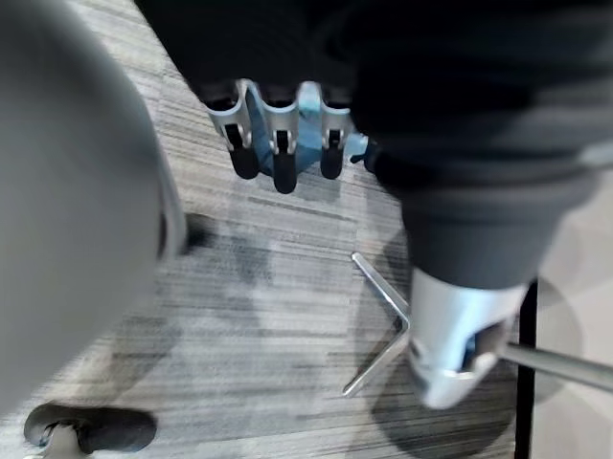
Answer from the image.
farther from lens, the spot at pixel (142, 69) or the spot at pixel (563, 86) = spot at pixel (142, 69)
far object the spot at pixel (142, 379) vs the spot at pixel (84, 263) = spot at pixel (142, 379)
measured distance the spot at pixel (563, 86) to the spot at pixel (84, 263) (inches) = 8
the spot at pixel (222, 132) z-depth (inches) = 6
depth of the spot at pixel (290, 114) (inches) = 5
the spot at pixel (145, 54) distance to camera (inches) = 21
